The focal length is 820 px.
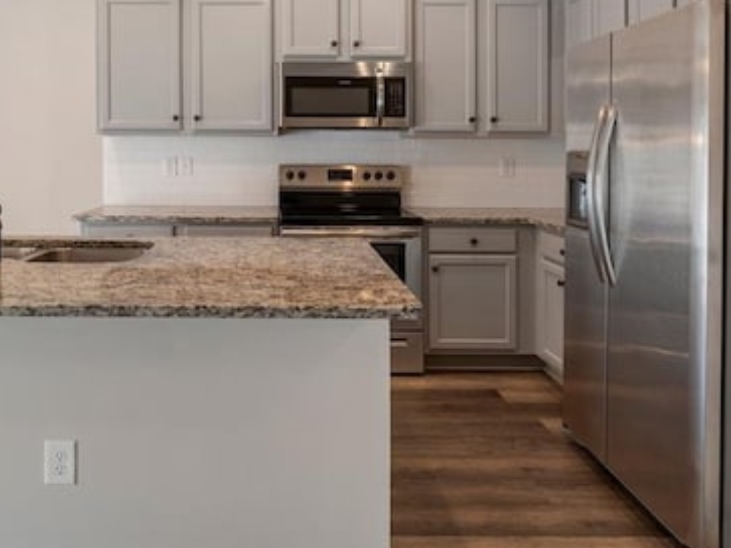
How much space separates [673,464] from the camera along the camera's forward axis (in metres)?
2.65

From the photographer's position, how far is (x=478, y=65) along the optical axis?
4841 millimetres

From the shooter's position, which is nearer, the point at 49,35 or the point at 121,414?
the point at 121,414

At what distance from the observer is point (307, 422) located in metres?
2.27

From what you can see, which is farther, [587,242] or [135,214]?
[135,214]

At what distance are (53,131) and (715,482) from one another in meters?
4.16

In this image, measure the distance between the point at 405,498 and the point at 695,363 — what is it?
3.50ft

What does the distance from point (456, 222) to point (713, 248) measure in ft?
7.21

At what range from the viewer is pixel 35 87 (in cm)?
495

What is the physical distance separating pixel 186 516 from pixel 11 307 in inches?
32.7

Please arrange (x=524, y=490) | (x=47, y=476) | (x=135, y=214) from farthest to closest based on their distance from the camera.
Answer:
(x=135, y=214)
(x=524, y=490)
(x=47, y=476)

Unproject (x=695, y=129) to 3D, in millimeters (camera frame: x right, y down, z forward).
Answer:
(940, -417, 2456)

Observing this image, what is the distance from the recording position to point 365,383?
226 cm

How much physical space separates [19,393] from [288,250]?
3.20ft

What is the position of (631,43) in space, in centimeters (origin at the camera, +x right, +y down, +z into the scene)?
(88, -78, 283)

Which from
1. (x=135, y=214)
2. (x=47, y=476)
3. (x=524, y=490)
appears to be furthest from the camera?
(x=135, y=214)

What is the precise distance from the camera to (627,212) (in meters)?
2.84

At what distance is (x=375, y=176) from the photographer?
502 centimetres

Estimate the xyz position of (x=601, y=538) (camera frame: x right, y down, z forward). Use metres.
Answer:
(0.73, 0.83, 2.73)

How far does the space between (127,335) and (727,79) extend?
1825 mm

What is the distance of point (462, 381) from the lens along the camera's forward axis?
4.56 m

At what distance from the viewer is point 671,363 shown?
104 inches

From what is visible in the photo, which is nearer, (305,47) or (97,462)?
(97,462)
